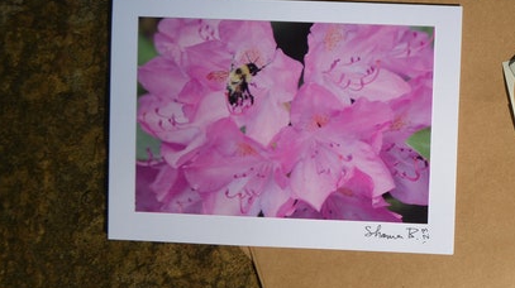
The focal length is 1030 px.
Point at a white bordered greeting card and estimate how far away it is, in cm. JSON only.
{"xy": [284, 121], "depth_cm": 53.3}
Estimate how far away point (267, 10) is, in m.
0.533
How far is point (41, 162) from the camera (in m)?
0.541
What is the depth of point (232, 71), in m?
0.533
